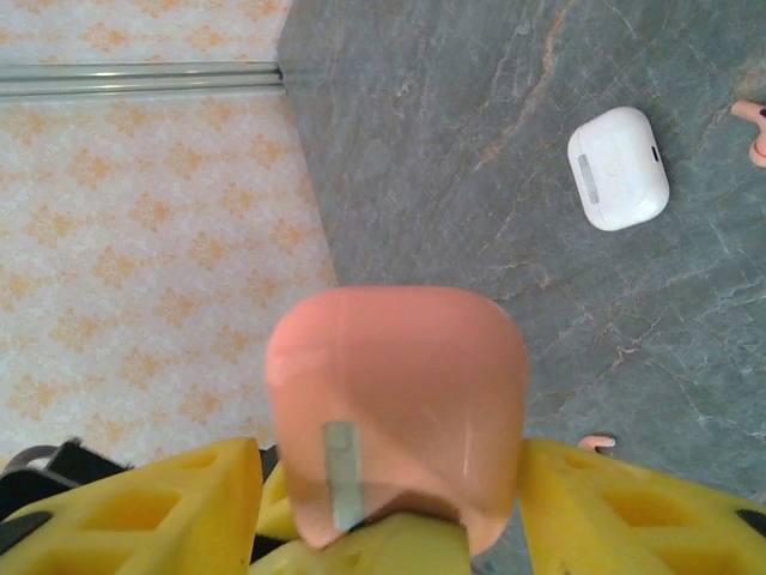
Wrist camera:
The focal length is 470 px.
### How much must you move, and which ways, to put your fingers on the white case @ [613, 150]? (in millimetres) No need to be exact. Leave out the unit. Use signs: + is left and up and forward.
[-113, 30, 171]

### Ignoring left-right and up-down, how far ahead of the fingers along the tool axis is the pink earbud @ [748, 110]? (in millimetres) No need to be exact. Leave out the unit.
133

### In the camera on the hand, the pink earbud @ [748, 110] is how much up or down from the gripper center line? (in millimetres) No need to be exact. Leave out the unit. Count up as positive.
53

